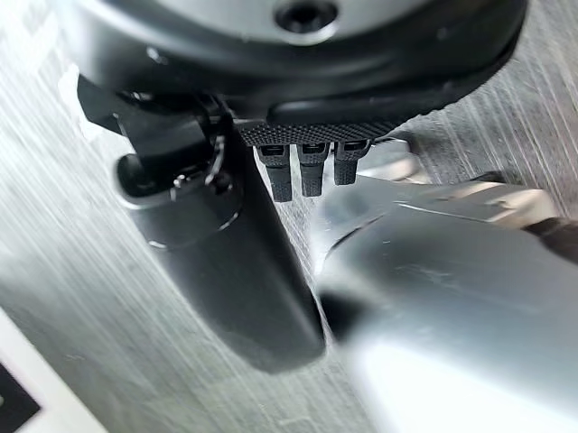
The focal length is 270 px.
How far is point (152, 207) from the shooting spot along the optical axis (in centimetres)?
6.3

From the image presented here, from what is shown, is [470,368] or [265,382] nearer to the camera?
[470,368]

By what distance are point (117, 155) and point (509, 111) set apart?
94.0 cm

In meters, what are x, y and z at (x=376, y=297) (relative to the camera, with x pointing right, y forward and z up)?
(0.034, 0.105, -0.028)

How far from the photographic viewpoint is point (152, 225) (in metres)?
0.07

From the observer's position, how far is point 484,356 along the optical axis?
0.07 m

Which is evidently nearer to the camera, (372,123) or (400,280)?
(372,123)

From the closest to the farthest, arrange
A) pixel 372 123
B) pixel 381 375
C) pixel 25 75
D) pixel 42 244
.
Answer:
pixel 372 123 → pixel 381 375 → pixel 25 75 → pixel 42 244

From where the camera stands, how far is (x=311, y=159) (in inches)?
5.30

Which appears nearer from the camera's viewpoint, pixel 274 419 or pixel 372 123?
pixel 372 123

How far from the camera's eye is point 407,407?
8.0cm

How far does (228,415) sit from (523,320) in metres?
1.22

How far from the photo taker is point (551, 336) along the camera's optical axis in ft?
0.26

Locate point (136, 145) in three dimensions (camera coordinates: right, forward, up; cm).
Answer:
(-3.4, 6.1, 1.8)

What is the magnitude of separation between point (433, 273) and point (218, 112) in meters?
0.11

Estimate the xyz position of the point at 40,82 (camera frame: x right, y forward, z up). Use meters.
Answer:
(-0.701, 0.759, 0.400)

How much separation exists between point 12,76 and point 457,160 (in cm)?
122.9

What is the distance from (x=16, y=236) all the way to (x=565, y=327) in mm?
1514

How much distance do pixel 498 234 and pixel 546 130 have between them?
59.9 centimetres

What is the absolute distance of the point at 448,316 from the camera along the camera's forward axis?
0.09 m

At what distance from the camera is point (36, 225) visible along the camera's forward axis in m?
0.99

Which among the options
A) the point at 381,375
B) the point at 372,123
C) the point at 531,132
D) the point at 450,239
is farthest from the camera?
the point at 531,132

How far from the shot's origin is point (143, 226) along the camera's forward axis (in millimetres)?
66
